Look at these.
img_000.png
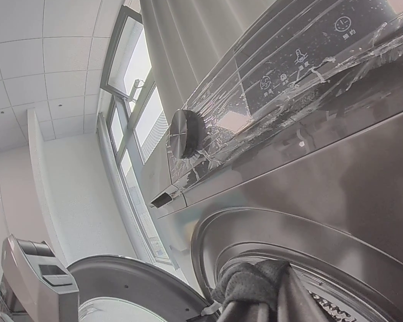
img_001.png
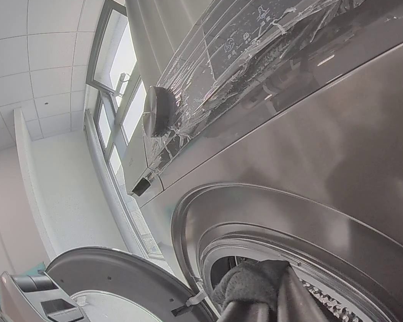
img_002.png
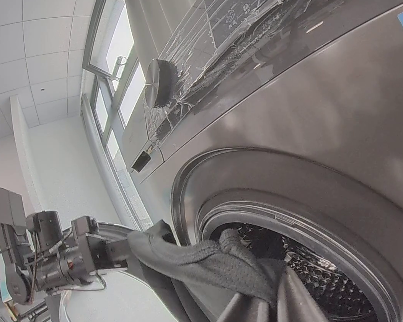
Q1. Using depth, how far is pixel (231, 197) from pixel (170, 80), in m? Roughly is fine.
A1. 0.15

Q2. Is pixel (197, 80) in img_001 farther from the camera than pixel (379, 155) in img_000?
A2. yes

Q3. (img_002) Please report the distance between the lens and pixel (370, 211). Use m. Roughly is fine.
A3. 0.10

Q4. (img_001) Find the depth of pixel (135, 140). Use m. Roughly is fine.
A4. 0.36

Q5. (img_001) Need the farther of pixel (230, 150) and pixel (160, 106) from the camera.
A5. pixel (160, 106)

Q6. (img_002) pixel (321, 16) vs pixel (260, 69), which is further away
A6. pixel (260, 69)

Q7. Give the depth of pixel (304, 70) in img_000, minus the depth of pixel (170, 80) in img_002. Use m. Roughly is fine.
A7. -0.12

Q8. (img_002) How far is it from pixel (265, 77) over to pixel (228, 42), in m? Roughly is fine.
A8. 0.04

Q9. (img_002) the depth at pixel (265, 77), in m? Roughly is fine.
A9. 0.13

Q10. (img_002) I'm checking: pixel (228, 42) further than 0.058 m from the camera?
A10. yes

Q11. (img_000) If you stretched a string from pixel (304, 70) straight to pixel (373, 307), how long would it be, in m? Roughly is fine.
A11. 0.21

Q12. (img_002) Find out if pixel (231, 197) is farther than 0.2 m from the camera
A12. yes

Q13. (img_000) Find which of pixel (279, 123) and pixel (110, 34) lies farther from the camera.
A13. pixel (110, 34)

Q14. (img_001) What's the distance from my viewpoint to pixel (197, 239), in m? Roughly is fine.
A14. 0.30

